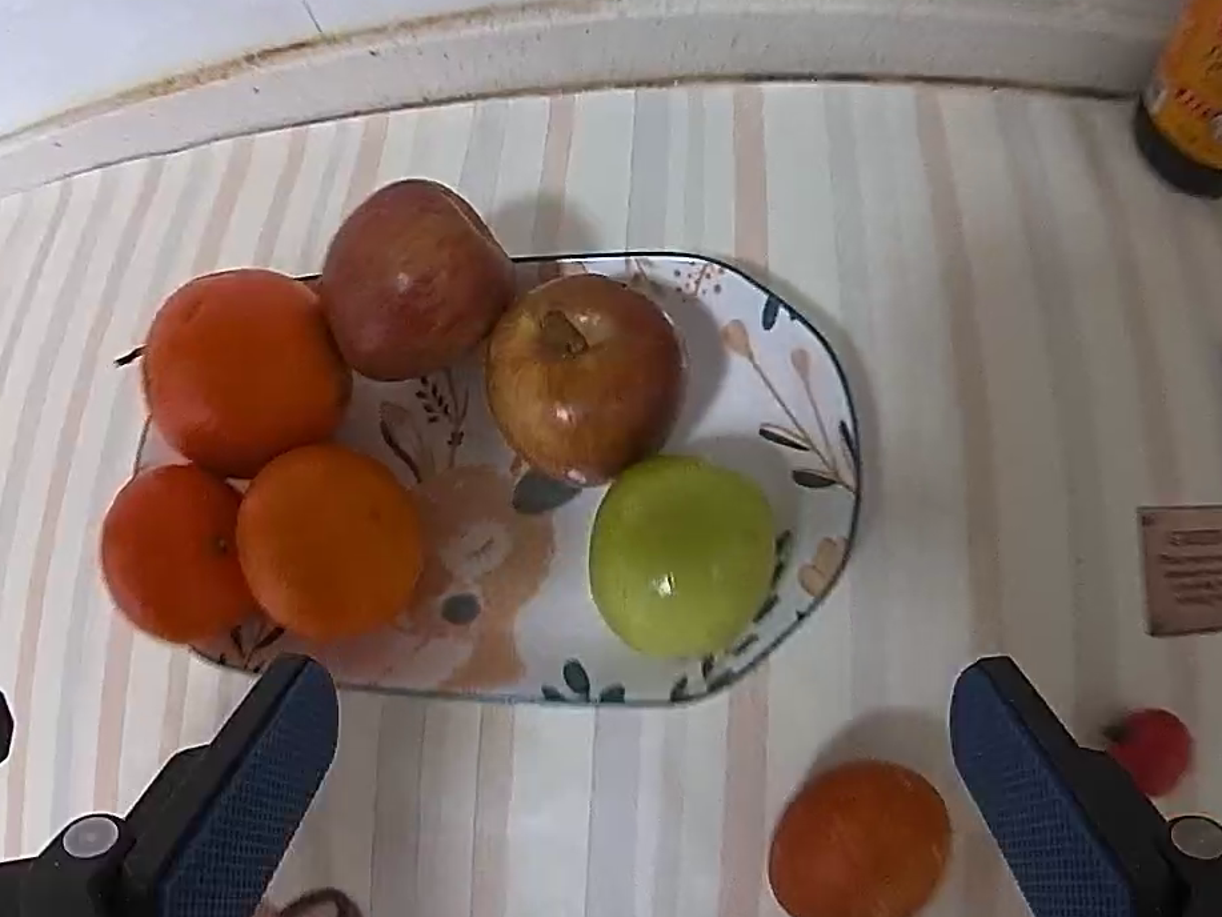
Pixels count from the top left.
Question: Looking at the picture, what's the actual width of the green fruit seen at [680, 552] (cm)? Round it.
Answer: 5

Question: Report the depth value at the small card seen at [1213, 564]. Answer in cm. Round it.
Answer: 25

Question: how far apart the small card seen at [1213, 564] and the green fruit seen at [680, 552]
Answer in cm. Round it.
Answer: 21

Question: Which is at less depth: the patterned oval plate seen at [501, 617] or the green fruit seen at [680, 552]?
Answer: green fruit

